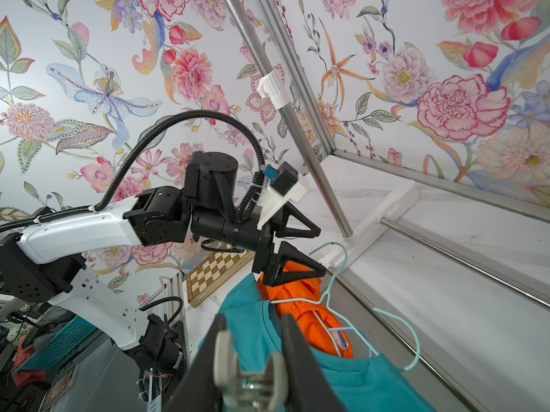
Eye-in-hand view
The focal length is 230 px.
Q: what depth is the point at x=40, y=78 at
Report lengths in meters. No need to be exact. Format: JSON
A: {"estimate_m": 0.52}
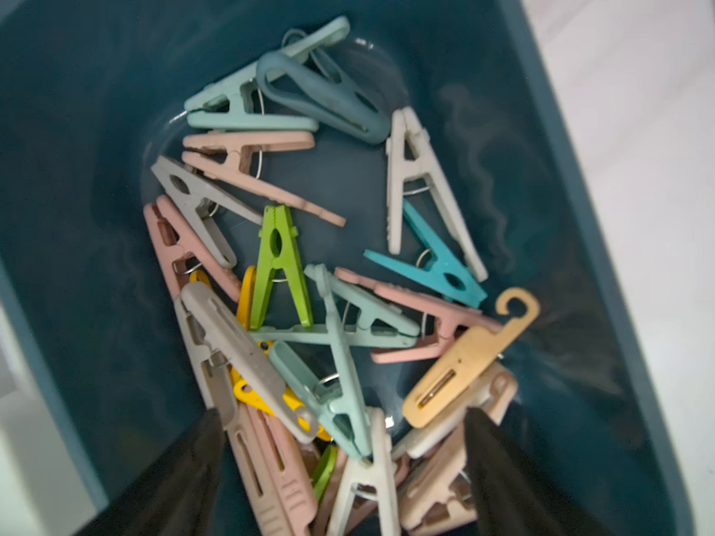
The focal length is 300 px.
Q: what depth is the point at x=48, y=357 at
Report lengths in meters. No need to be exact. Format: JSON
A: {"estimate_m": 0.09}
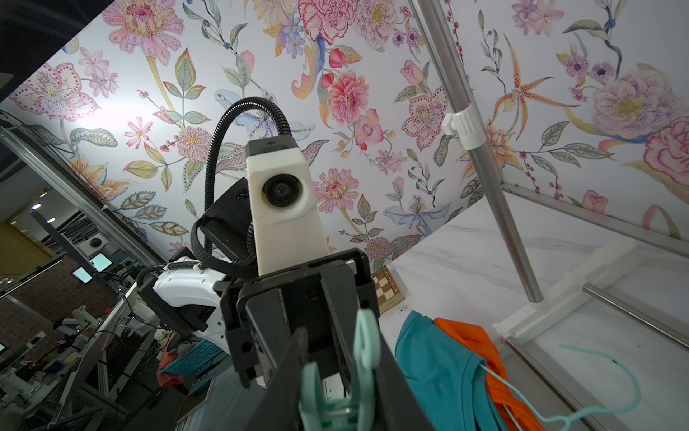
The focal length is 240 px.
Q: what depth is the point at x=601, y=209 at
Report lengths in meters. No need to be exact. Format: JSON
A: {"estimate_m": 0.54}
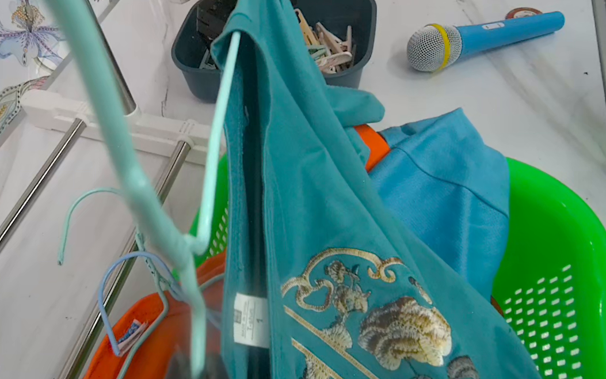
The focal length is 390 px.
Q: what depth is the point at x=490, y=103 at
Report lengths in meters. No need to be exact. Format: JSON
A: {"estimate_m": 0.49}
